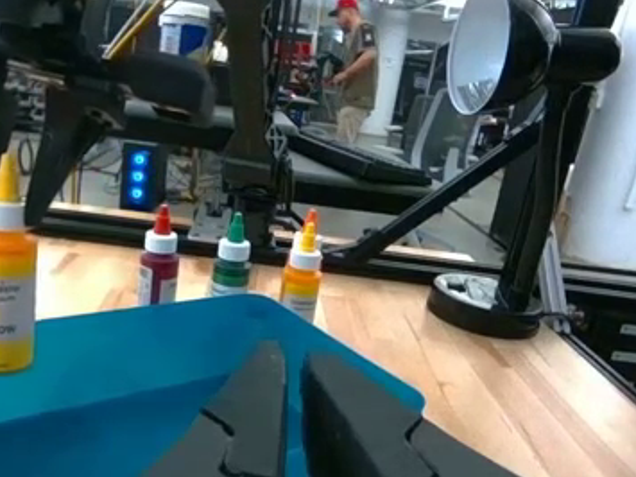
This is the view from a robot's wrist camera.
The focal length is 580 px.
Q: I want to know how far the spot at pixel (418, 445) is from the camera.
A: approx. 6.8 centimetres
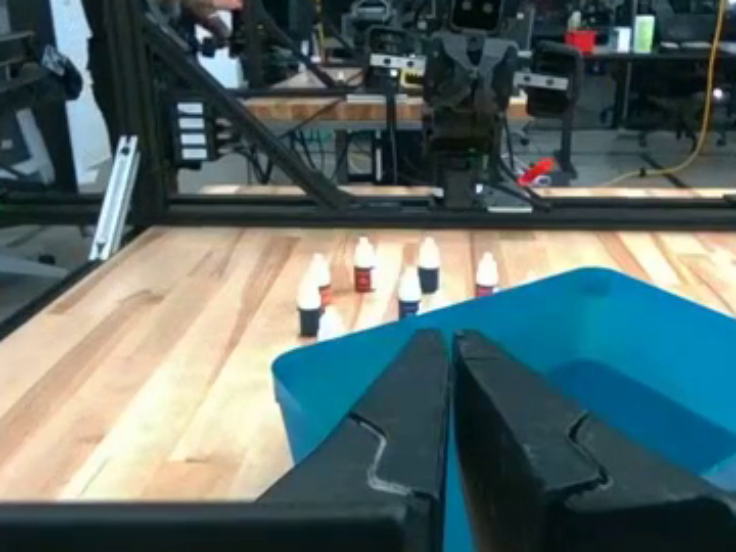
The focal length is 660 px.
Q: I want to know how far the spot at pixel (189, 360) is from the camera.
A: approx. 48.5 centimetres
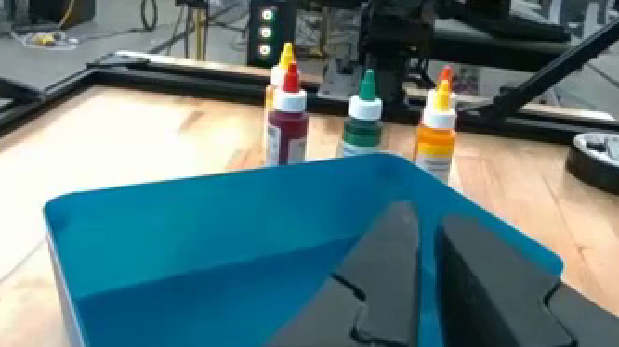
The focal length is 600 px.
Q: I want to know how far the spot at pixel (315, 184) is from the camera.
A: approx. 44.2 centimetres
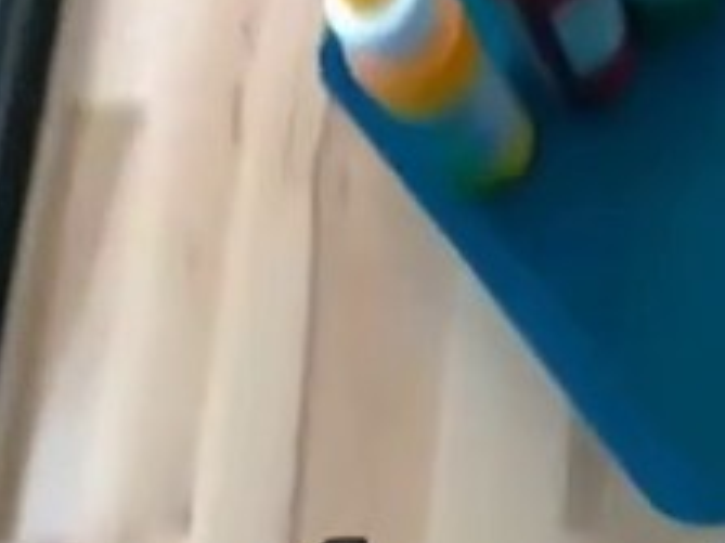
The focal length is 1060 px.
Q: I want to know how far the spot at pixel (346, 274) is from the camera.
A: approx. 36.4 centimetres
